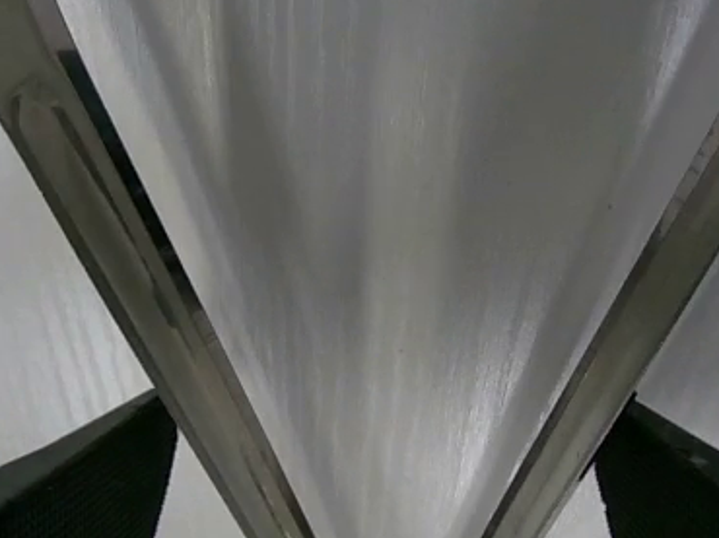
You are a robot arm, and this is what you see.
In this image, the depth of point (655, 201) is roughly 0.118 meters.
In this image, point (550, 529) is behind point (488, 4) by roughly 0.061 meters.
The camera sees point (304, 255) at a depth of 0.138 meters.
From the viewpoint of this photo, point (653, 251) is 0.123 meters away.
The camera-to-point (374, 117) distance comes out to 0.120 meters.
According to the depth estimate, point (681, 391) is 0.139 meters from the camera.
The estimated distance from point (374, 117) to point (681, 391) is 0.077 meters.
